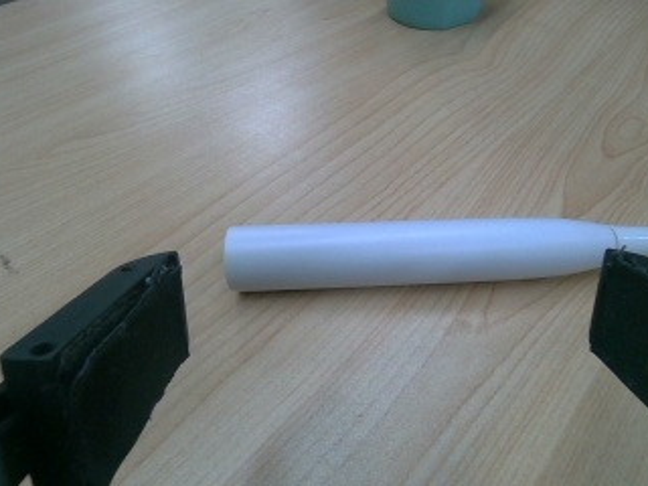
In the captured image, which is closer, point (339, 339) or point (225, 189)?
point (339, 339)

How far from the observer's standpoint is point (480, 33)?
0.317 m

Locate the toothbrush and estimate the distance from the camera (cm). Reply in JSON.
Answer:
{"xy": [410, 252], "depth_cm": 16.7}

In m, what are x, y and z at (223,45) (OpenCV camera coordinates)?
(-0.073, -0.145, 0.326)

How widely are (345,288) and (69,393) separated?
12.8 cm

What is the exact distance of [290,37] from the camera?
0.328 meters

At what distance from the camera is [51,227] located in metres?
0.215

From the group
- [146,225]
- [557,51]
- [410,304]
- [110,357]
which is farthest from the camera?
[557,51]

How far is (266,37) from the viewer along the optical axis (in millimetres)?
330

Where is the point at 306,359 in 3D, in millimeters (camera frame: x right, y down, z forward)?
(-6, 43, 161)

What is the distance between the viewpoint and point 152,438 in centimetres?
14.7

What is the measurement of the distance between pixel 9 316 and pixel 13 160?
11.0cm

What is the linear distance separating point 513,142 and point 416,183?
0.064m

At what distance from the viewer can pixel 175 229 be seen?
0.209 m

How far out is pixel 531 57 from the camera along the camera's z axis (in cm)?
29.1

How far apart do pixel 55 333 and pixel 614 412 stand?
0.525 feet

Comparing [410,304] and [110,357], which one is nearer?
[110,357]

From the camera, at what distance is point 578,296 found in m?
0.169
